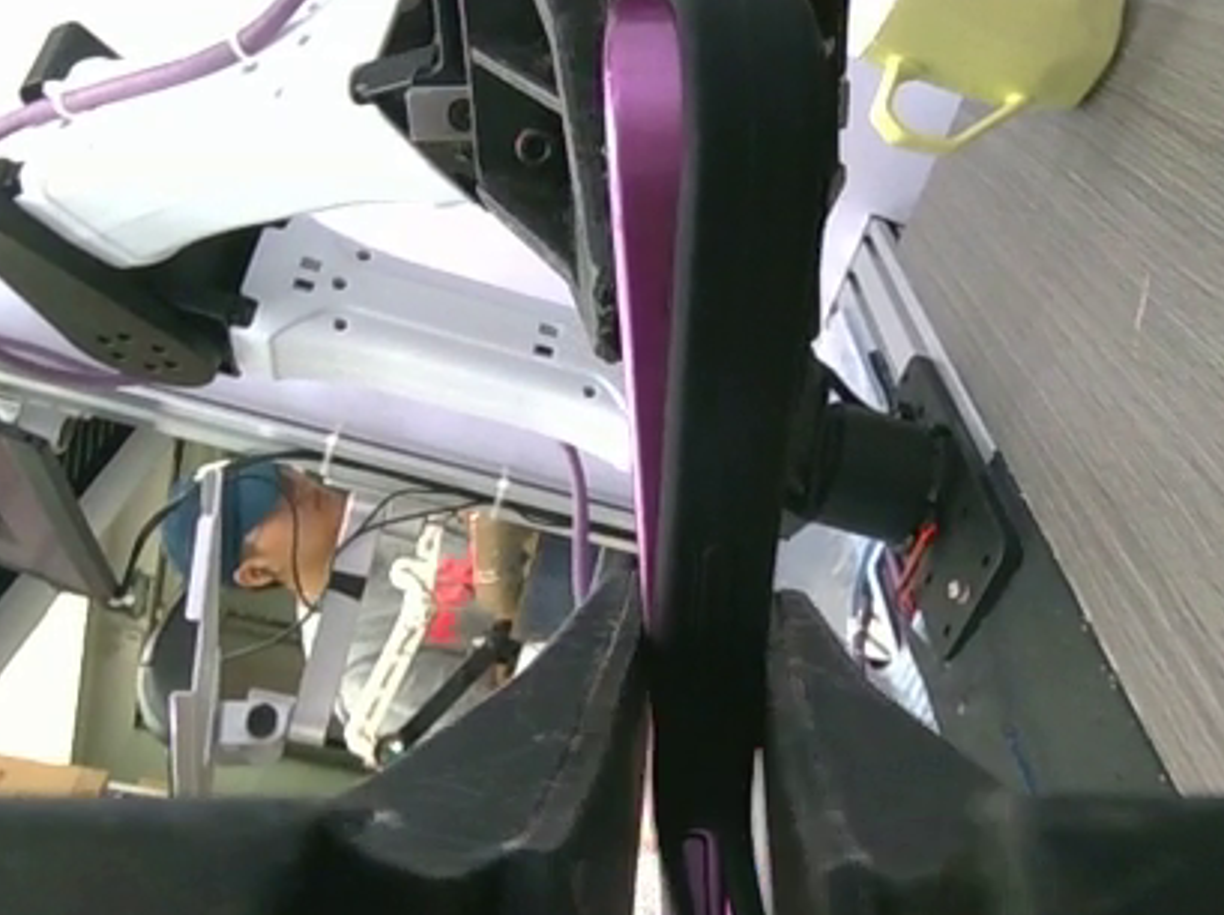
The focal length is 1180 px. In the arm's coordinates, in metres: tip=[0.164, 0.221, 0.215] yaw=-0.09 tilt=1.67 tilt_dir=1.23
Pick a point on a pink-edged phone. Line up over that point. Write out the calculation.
Pink-edged phone: at (713, 195)
Going straight down, the gripper lands: right of the picture
Gap right in the picture ≈ 0.061 m (measured in the arm's xy plane; from this camera angle, the point appears left of the landing spot)
Gap up in the picture ≈ -0.026 m
Picture right, in the arm's axes = (cos(yaw), sin(yaw)) = (cos(-0.09), sin(-0.09)) = (0.996, -0.090)
Picture up, in the arm's axes = (-sin(yaw), cos(yaw)) = (0.090, 0.996)
Move = gap right × picture right + gap up × picture up = 0.061 × (0.996, -0.090) + (-0.026) × (0.090, 0.996) = (0.058, -0.031) m
Target = tip + move = (0.164, 0.221) + (0.058, -0.031) = (0.222, 0.190) m
Distance to move = √(0.058² + (-0.031)²) = 0.066 m
Already lined up (within 0.02 m)? 0.066 ≥ 0.02, so no
